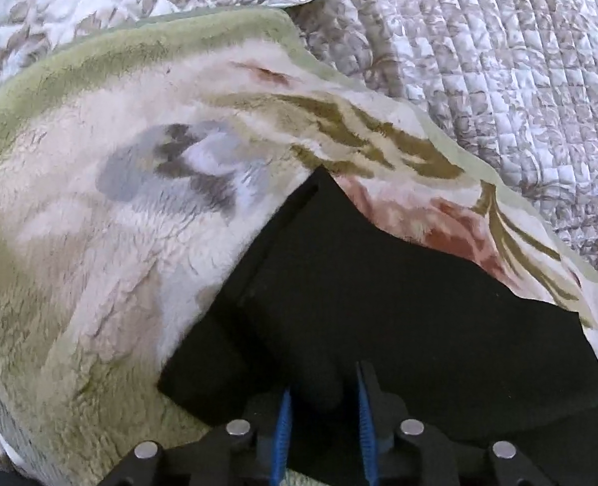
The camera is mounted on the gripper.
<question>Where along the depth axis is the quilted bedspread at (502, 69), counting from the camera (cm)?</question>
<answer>~33.9 centimetres</answer>
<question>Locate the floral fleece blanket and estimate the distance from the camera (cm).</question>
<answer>(77, 219), 11.7 centimetres</answer>
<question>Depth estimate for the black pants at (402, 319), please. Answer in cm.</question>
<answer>~14.8 centimetres</answer>
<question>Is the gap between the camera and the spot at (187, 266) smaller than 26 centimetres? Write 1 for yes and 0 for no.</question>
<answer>1</answer>
